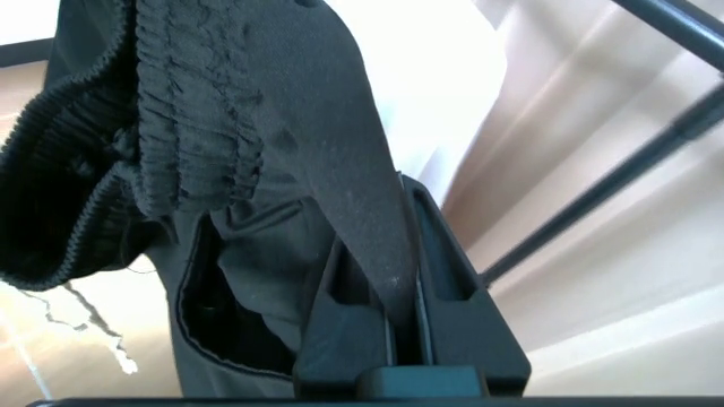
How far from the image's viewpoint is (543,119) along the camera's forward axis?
0.54 meters

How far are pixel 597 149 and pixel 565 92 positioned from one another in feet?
0.32

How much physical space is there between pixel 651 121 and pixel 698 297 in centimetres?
28.1

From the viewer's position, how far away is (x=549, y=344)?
80.3 cm

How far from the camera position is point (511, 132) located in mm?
584

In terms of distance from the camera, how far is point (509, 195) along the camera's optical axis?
660 mm

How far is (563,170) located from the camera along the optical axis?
566 millimetres

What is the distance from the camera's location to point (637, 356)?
63.9cm

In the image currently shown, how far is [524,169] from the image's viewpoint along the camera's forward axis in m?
0.61

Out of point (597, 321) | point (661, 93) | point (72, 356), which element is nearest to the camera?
point (661, 93)

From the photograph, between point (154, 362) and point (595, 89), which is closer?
point (595, 89)

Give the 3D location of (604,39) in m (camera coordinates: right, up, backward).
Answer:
(0.295, 0.195, -0.434)

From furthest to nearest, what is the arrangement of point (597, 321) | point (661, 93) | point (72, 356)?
point (72, 356) → point (597, 321) → point (661, 93)

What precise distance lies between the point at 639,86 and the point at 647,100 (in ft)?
0.07

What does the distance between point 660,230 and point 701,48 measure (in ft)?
1.23

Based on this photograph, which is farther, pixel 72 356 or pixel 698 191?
pixel 72 356

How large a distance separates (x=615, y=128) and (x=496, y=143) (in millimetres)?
173

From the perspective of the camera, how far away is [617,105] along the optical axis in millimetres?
467

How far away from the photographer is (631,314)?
0.62 meters

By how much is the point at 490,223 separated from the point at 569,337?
29.6 cm

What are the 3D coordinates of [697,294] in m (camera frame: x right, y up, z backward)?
(0.490, -0.135, -0.521)

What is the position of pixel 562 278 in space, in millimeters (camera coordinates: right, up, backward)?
(386, -147, -687)
